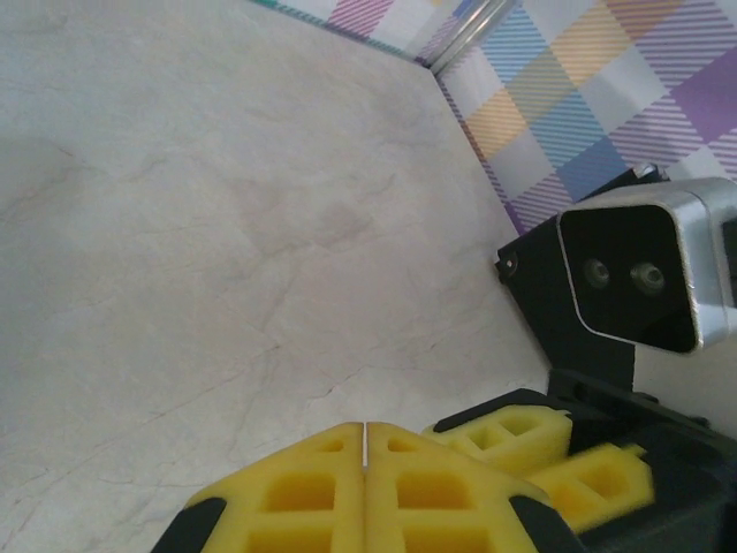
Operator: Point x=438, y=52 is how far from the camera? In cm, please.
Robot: about 81.5 cm
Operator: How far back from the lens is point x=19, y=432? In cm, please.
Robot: about 22.7 cm
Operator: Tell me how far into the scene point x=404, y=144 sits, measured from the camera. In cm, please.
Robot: about 61.2 cm
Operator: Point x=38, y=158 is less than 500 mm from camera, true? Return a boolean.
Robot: true
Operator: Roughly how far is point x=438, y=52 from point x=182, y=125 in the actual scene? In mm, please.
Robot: about 588 mm
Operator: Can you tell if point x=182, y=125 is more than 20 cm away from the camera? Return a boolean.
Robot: true
